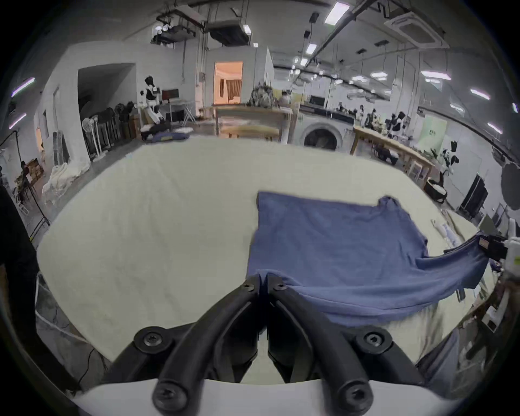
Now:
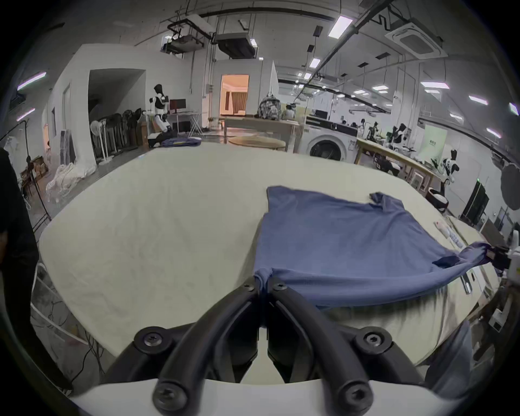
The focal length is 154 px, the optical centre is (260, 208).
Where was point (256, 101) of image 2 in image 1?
[250, 88]
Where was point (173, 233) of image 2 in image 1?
[156, 246]
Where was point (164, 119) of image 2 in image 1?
[156, 111]
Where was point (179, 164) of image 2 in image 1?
[164, 164]
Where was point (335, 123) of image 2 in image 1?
[330, 111]
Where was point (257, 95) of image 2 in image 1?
[251, 81]
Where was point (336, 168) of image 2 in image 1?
[331, 163]
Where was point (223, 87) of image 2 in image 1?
[217, 75]
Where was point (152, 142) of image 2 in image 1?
[145, 134]
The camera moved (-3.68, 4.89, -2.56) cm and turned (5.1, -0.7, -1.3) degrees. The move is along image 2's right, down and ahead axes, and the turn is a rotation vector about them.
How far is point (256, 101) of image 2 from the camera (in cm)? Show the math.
In image 1: (250, 88)
Lens distortion: too large to triangulate
Depth by eye ≈ 506.8 cm
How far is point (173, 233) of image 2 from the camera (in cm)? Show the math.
In image 1: (156, 246)
Lens distortion: too large to triangulate
Depth by eye ≈ 30.5 cm
